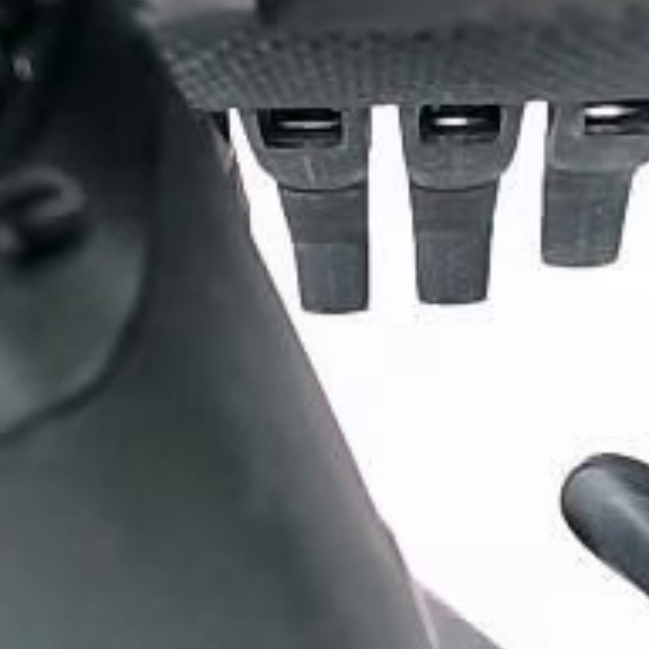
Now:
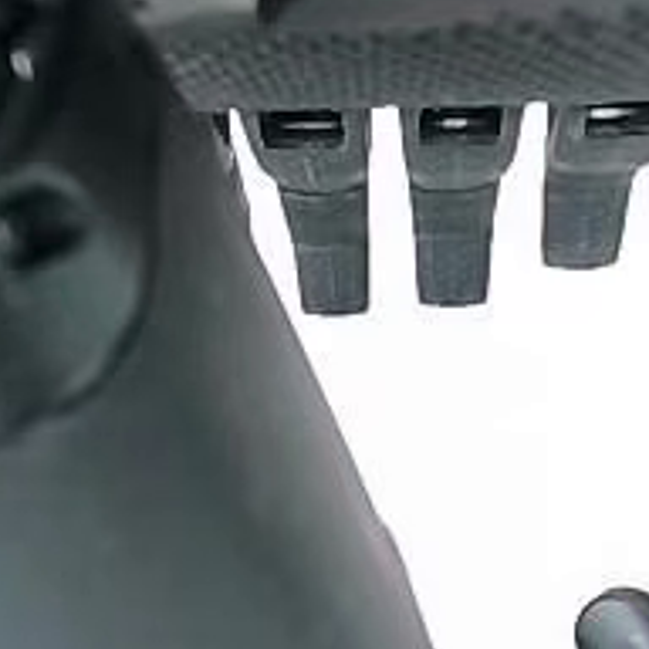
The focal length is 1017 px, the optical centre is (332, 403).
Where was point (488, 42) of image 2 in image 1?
on the gripper
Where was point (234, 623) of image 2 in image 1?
on the gripper
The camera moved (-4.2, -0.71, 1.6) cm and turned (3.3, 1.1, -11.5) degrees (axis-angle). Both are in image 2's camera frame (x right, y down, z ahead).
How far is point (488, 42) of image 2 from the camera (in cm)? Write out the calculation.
Same point in image 1: it moves with the camera, so can't triangulate
Depth by eye ≈ 7.3 cm
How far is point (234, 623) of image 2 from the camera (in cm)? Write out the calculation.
Same point in image 1: it moves with the camera, so can't triangulate
Depth by eye ≈ 6.8 cm
